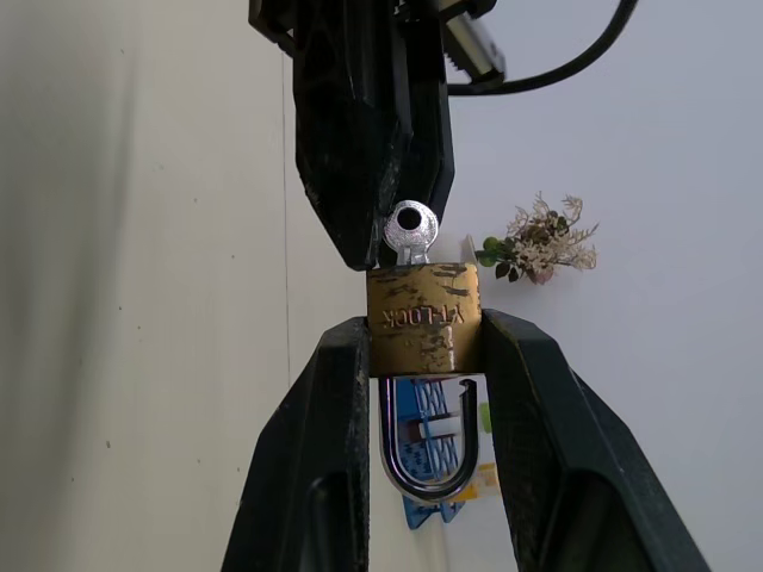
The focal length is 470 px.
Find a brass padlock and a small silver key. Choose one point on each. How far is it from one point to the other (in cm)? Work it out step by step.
Brass padlock: pixel (425, 312), depth ≈ 9.8 cm
Small silver key: pixel (409, 227), depth ≈ 10.7 cm
Offset across the image ≈ 1.9 cm
Depth offset = 10.7 - 9.8 = 0.9 cm
Distance = sqrt(offset across the image^2 + depth offset^2) = sqrt(1.9^2 + 0.9^2) = 2.1 cm
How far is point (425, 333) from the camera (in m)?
0.098
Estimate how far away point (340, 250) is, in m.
0.112
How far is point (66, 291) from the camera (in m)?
0.205
